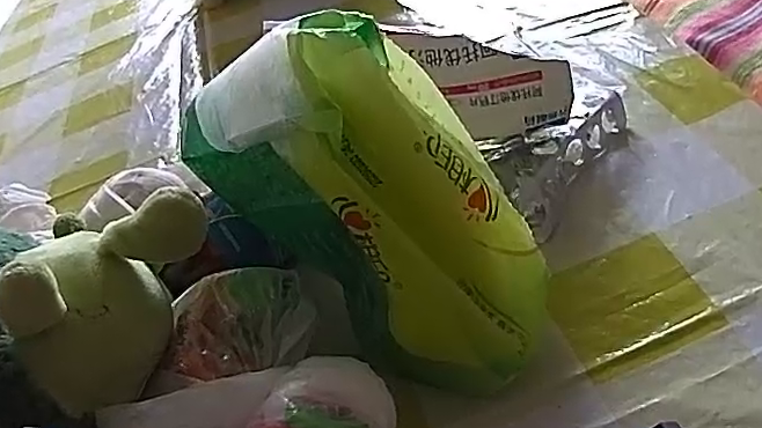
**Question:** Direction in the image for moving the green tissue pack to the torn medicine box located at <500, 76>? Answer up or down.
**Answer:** up

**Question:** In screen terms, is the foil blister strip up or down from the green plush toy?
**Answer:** up

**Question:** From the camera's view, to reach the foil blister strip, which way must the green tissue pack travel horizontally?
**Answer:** right

